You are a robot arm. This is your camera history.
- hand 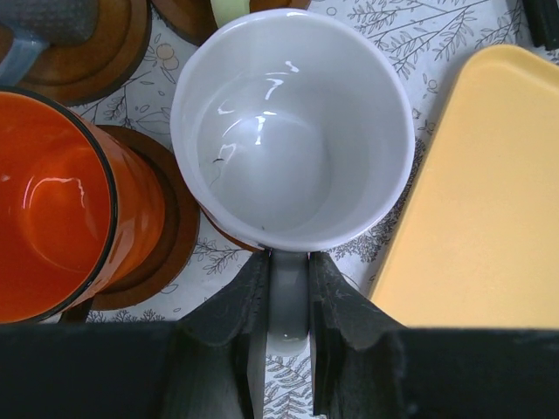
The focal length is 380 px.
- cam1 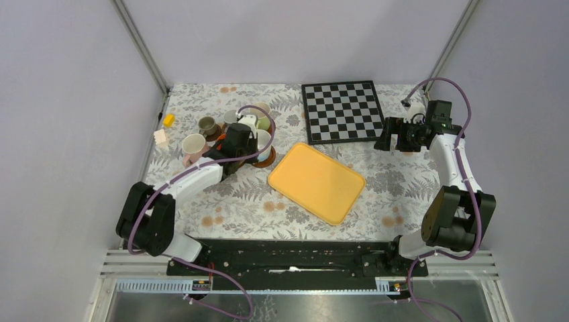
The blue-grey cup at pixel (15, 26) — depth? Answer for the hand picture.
Roughly 18.0 centimeters from the viewpoint.
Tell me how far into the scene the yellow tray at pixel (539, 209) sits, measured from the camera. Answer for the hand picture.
24.7 centimeters.
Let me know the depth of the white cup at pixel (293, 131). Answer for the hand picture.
That's 16.5 centimeters.
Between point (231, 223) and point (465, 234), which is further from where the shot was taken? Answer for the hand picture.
Point (465, 234), I'd say.
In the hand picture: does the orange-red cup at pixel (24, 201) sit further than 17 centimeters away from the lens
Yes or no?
Yes
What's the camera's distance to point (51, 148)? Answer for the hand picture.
That's 20.6 centimeters.
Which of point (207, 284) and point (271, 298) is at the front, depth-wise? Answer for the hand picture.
That's point (271, 298).
